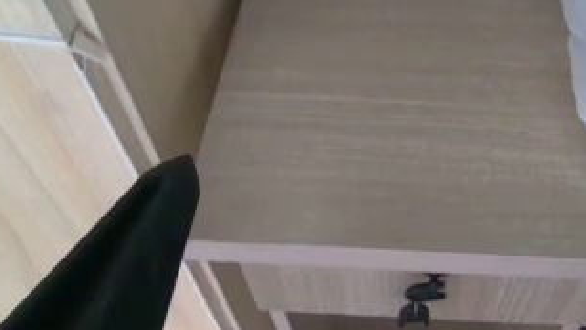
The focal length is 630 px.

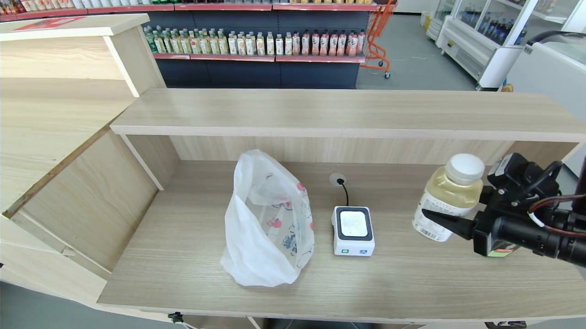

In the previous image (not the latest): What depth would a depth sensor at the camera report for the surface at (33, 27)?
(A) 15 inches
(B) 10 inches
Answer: (A)
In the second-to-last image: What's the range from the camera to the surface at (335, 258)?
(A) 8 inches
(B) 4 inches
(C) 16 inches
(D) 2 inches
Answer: (C)
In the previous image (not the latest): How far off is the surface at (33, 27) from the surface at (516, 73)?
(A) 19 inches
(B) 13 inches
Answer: (B)
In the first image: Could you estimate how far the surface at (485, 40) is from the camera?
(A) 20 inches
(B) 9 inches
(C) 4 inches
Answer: (A)
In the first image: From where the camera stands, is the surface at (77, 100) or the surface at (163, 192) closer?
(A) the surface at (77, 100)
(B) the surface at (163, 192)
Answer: (B)
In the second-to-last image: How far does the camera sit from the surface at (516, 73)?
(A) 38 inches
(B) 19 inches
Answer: (B)
